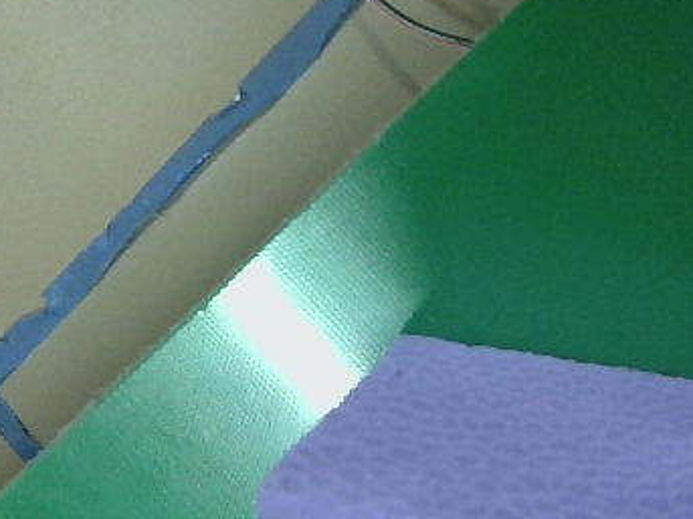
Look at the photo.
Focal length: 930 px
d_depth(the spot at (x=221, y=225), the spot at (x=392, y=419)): 120 mm.
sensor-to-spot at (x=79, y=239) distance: 272 mm.
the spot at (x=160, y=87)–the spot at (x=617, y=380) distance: 153 mm.
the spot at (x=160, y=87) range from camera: 251 mm.
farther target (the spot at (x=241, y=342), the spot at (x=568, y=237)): The spot at (x=241, y=342).
